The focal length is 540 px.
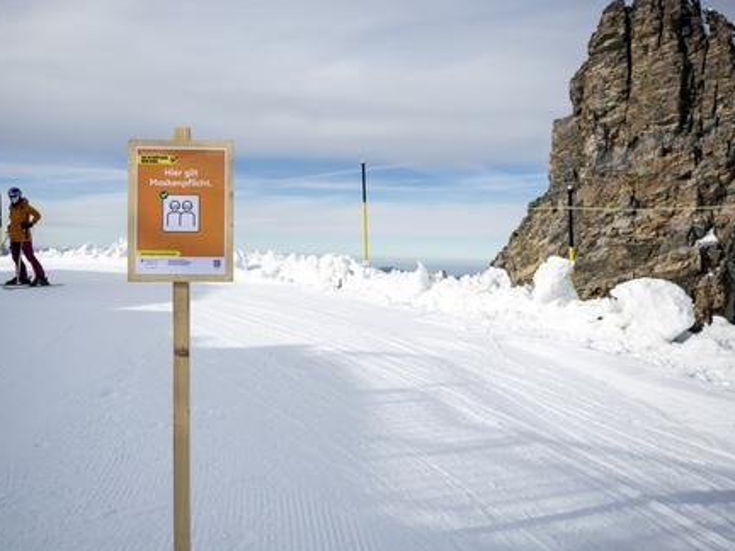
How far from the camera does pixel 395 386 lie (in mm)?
6405

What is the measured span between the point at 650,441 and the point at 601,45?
31742 mm

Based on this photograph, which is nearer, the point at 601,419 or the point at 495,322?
the point at 601,419

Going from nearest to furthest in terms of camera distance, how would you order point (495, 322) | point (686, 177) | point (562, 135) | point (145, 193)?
point (145, 193) < point (495, 322) < point (686, 177) < point (562, 135)

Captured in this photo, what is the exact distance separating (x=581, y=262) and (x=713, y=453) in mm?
24945

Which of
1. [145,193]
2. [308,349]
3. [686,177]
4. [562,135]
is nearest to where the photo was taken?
[145,193]

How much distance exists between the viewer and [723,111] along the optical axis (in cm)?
2824

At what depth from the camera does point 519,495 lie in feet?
14.1

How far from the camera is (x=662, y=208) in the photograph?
92.7 ft

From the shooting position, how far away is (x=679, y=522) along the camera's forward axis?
4200mm

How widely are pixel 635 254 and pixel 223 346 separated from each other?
25553mm

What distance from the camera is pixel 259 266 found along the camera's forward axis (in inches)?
764

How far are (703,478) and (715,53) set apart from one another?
101ft

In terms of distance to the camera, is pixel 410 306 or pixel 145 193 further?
pixel 410 306

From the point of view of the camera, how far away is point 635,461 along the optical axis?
5205 mm

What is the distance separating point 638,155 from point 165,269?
103 ft

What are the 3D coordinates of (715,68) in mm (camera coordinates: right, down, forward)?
(16979, -10219, 29095)

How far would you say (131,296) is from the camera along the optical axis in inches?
406

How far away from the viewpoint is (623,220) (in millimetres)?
29099

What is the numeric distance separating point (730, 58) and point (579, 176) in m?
8.36

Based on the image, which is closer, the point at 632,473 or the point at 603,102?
the point at 632,473

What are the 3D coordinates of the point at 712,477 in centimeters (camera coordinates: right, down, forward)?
(294, 175, 508)

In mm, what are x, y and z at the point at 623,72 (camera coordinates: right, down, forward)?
(13674, -11030, 31325)
